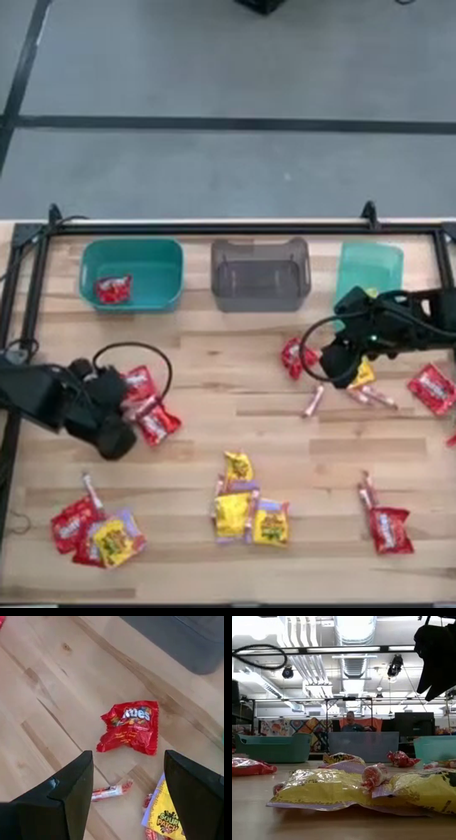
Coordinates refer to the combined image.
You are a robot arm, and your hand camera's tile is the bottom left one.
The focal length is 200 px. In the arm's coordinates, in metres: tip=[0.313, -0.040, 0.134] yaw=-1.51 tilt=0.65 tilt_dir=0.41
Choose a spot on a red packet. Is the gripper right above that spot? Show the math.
Red packet: at (128, 727)
Spot straight below the gripper: (153, 770)
Error right in the picture: about -0.023 m
Error up in the picture: about 0.048 m
Picture right, in the arm's axes = (cos(yaw), sin(yaw)) = (cos(-1.51), sin(-1.51)) = (0.061, -0.998)
Picture up, in the arm's axes = (-sin(yaw), cos(yaw)) = (0.998, 0.061)
Move = error right * picture right + error up * picture up = -0.023 * (0.061, -0.998) + 0.048 * (0.998, 0.061) = (0.047, 0.026) m
Goal = tip + move = (0.313, -0.040) + (0.047, 0.026) = (0.360, -0.014) m
Distance to move = sqrt(0.047^2 + 0.026^2) = 0.054 m
Lined up (within 0.02 m)? 0.054 >= 0.02, so no
